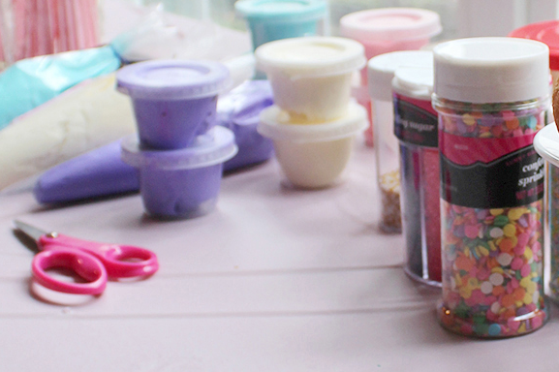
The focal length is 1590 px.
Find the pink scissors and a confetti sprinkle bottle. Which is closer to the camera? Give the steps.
Pink scissors: at (82, 261), depth ≈ 72.7 cm
Confetti sprinkle bottle: at (490, 184), depth ≈ 64.3 cm
Depths: 64.3 < 72.7
Answer: confetti sprinkle bottle
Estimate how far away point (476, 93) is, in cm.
63.9
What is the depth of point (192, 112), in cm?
78.0
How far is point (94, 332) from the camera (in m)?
0.68
